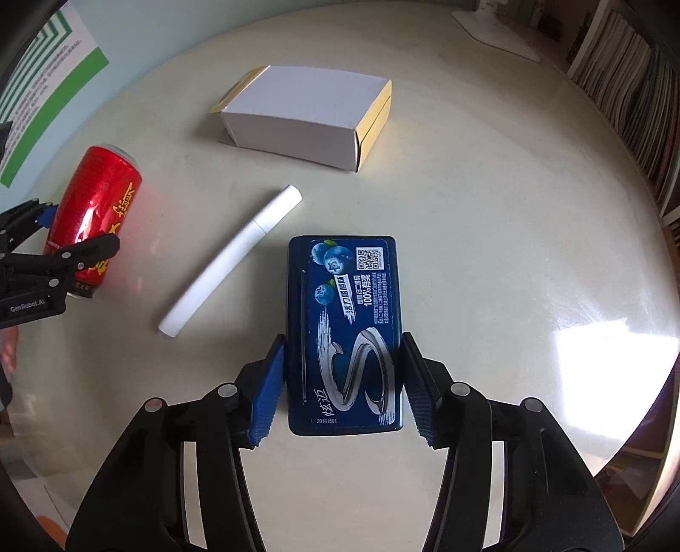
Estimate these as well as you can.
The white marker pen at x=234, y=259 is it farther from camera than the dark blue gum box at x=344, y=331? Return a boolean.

true

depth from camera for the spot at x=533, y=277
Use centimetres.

13cm

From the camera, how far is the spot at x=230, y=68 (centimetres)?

20cm

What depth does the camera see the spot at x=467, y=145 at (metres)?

0.15m

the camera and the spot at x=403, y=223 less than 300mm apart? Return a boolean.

true

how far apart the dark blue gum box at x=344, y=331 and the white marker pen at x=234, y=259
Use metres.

0.08m

